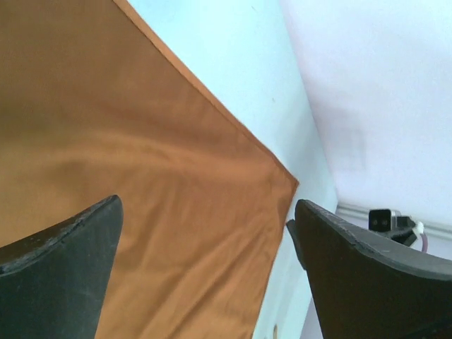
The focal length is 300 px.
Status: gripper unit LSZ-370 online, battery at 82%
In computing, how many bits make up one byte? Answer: Eight bits
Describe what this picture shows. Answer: A brown cloth is spread on a pale surface, with two dark gripper fingers reaching in from the sides and a small black object in the background.
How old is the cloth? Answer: The photo can't show how old the cloth is.
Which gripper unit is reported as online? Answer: LSZ-370
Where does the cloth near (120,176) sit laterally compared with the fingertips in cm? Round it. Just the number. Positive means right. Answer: -6
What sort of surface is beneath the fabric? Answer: A smooth, pale bluish-white surface
